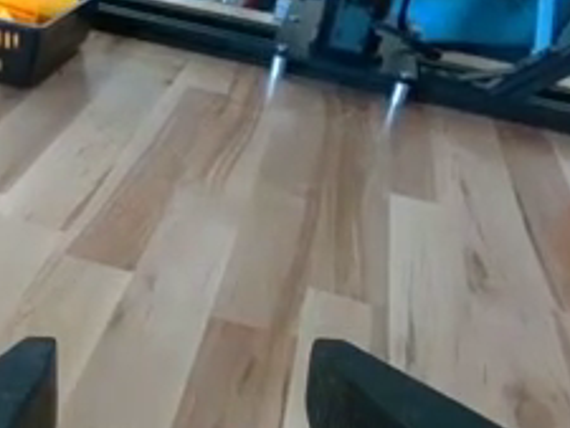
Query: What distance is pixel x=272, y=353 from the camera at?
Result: Pixel x=272, y=353 is at a depth of 38.9 cm.
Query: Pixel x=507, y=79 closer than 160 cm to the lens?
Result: yes
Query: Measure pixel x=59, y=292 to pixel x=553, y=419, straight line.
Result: The distance from pixel x=59, y=292 to pixel x=553, y=419 is 23.7 cm.
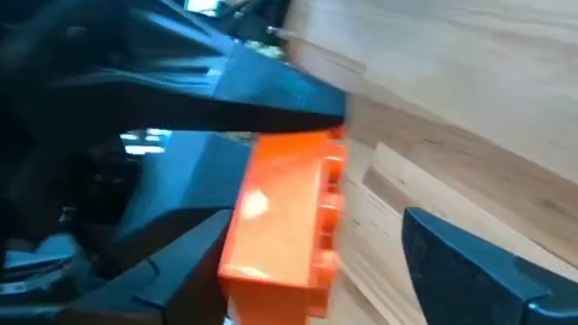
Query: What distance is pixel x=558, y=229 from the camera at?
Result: Pixel x=558, y=229 is at a depth of 23.1 cm.
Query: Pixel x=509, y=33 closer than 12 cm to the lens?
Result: no
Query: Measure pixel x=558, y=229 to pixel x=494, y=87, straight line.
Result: The distance from pixel x=558, y=229 to pixel x=494, y=87 is 9.9 cm.
